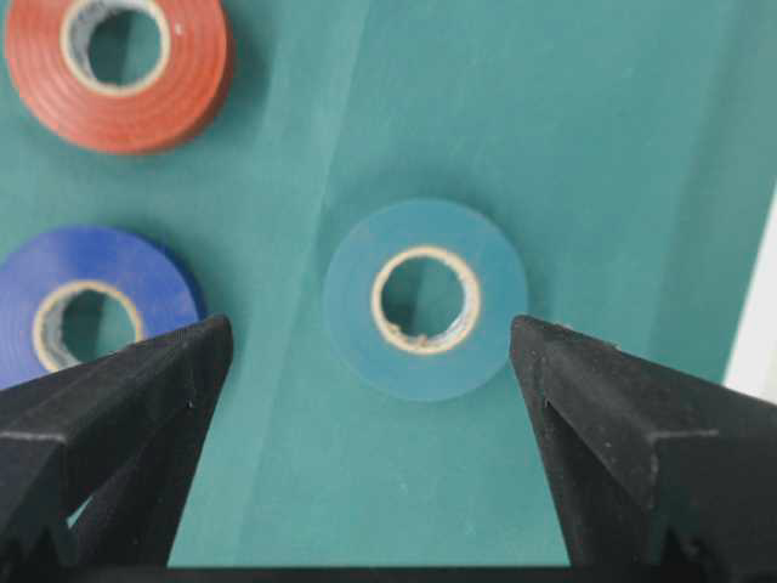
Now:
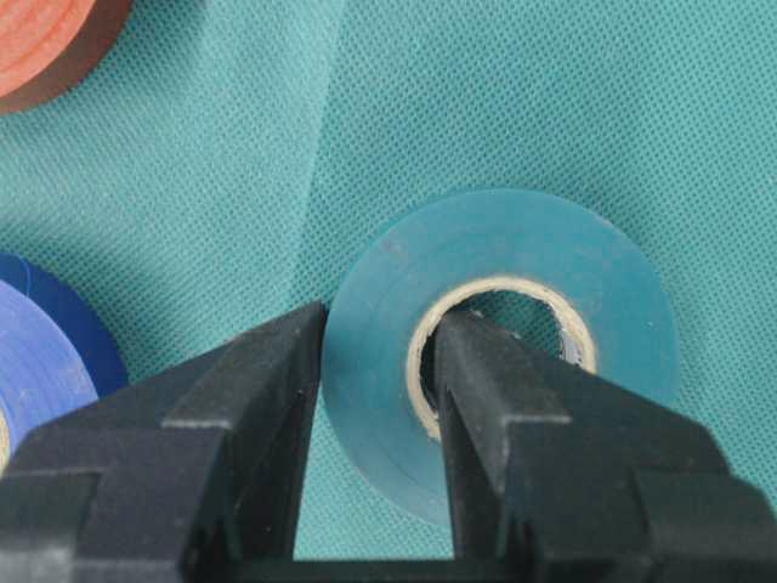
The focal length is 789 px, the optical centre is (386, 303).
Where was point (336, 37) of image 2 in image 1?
[341, 121]
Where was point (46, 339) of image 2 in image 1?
[171, 280]
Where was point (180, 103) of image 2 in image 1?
[250, 152]
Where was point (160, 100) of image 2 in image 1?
[239, 150]
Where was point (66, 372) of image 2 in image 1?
[180, 299]
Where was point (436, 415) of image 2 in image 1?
[388, 332]
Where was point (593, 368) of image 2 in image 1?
[476, 309]
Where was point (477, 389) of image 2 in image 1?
on the gripper
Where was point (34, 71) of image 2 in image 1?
[177, 132]
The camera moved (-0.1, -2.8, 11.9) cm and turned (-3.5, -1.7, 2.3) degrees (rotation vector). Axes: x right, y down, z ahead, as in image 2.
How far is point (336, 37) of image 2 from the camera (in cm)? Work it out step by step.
In image 1: (341, 121)
Lens distortion: small
With the camera's turn undone = (341, 121) rotated by (3.5, 1.7, -2.3) degrees = (356, 71)
Disparity in y = 71 - 37 = 34 px
Pixels from centre = 71 - 303 = -232 px
Depth = (focal length × move down - pixels from centre × move ahead) / disparity = (789 × (-2.8) - (-232) × 11.9) / 34 = (-2209.2 - (-2760.8)) / 34 = 551.6 / 34 = 16.2 cm
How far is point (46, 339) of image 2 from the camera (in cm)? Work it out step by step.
In image 1: (171, 280)
Lens distortion: small
With the camera's turn undone = (171, 280) rotated by (3.5, 1.7, -2.3) degrees = (194, 240)
Disparity in x = 194 - 46 = 148 px
Pixels from centre = 194 - 386 = -192 px
Depth = (focal length × move right - pixels from centre × move ahead) / disparity = (789 × (-0.1) - (-192) × 11.9) / 148 = (-78.9 - (-2284.8)) / 148 = 2205.9 / 148 = 14.9 cm
